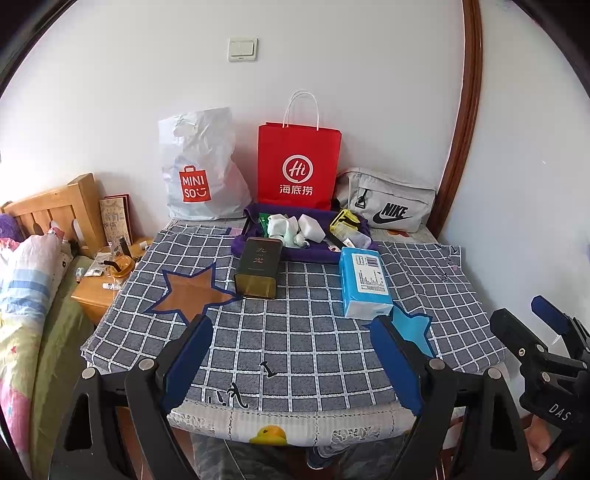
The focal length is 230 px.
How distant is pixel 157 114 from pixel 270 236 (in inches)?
23.33

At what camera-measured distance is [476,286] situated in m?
0.597

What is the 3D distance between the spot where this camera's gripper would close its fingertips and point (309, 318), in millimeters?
297

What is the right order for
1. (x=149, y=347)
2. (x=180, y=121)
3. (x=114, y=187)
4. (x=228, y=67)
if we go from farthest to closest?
1. (x=114, y=187)
2. (x=228, y=67)
3. (x=180, y=121)
4. (x=149, y=347)

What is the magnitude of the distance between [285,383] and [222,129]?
1.821ft

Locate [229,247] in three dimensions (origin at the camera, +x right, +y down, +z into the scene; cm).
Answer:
(-15.5, -2.3, 54.8)

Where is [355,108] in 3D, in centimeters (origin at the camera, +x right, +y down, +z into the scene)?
(20.6, -47.6, 59.6)

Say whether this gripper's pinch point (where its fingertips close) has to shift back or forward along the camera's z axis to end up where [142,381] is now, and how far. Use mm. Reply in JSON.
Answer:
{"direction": "back", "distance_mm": 73}

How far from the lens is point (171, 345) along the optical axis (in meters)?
0.080

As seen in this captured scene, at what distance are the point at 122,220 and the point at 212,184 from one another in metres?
0.529

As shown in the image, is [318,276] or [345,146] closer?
[318,276]

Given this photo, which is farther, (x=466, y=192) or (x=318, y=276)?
(x=466, y=192)

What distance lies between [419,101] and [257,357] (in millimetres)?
896

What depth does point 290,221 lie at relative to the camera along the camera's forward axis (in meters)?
0.584

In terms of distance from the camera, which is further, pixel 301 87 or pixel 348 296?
pixel 301 87

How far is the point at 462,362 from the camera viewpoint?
0.331 m

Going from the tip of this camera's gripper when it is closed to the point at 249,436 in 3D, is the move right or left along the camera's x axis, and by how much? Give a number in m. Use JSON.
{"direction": "left", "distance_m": 0.059}

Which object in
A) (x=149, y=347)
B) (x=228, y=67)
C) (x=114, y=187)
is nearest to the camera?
(x=149, y=347)

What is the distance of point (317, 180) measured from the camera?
2.066 ft

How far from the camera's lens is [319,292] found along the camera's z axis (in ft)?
1.532

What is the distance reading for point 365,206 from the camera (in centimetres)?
66.7

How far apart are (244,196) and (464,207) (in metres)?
0.799

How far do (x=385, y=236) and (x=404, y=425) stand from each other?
0.549m

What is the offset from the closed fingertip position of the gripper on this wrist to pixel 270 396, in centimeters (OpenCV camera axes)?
(-3.1, 17.1, 15.8)

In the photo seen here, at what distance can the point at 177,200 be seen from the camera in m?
0.581

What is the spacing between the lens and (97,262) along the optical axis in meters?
0.659

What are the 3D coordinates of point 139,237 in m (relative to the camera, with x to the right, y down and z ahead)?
(-0.673, -0.083, 0.837)
